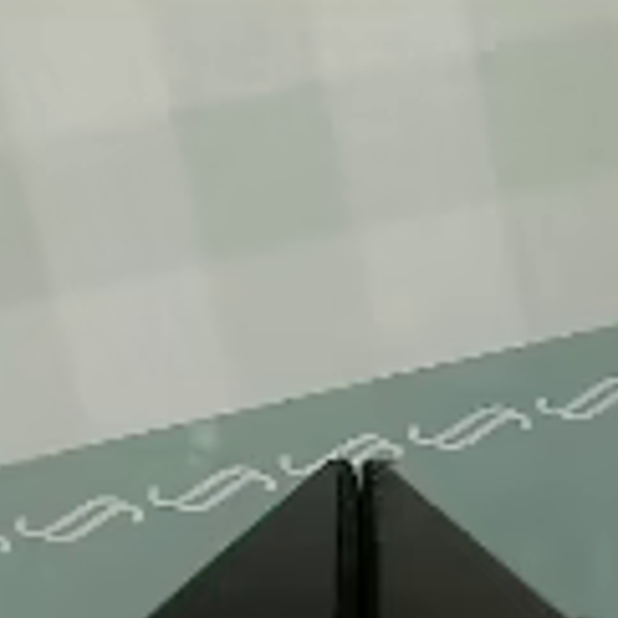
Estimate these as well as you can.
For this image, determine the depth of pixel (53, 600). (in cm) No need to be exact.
32
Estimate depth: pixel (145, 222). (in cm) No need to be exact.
31
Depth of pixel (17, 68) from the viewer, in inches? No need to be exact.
12
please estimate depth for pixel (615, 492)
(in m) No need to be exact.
0.33
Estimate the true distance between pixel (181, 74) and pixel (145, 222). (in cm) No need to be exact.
4
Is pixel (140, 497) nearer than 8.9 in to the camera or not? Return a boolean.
False
